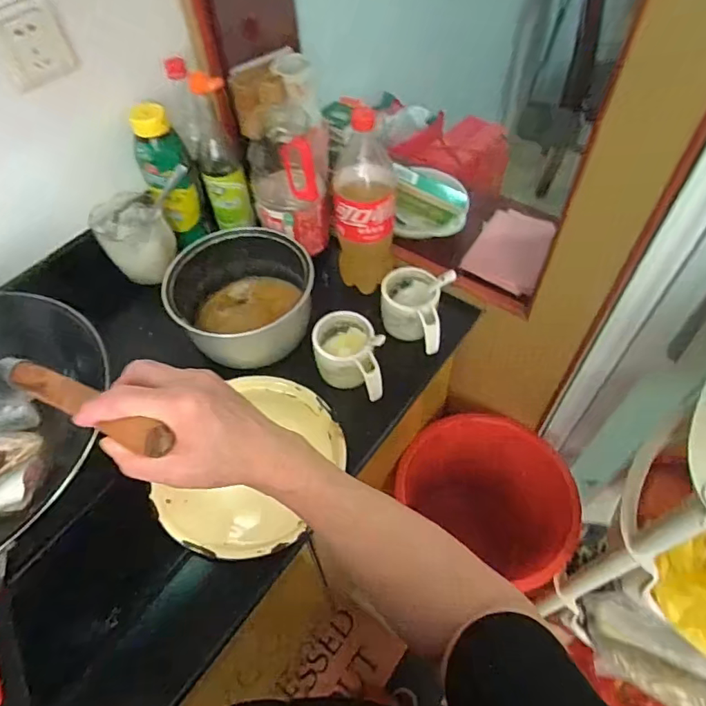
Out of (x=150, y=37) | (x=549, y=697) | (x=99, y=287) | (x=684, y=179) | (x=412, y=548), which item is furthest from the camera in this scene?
(x=99, y=287)

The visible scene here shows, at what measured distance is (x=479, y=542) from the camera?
94.6 cm

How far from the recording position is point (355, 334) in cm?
70.7

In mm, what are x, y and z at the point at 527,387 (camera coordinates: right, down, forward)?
(288, 58, 825)

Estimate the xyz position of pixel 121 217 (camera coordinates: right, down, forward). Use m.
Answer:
(-0.378, -0.222, 0.817)

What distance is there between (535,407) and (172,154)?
0.705 meters

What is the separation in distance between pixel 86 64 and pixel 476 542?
0.994 metres

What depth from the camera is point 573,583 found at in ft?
2.738

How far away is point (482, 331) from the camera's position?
2.706 ft

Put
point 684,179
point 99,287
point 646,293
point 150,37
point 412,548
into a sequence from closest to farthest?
point 412,548, point 684,179, point 646,293, point 150,37, point 99,287

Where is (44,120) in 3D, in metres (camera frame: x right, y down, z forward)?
(-0.407, -0.307, 0.659)

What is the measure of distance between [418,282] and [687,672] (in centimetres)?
75.7

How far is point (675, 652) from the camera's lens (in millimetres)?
811

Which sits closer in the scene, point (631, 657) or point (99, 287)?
point (631, 657)

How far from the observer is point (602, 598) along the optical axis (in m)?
0.890

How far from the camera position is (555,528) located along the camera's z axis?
33.08 inches

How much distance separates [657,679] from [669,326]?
550 mm

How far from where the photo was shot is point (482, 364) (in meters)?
0.854

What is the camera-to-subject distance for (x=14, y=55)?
0.599 meters

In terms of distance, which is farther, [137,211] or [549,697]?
[137,211]

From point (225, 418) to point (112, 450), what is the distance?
3.11 inches

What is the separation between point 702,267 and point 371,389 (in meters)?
0.422

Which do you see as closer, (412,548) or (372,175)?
(412,548)
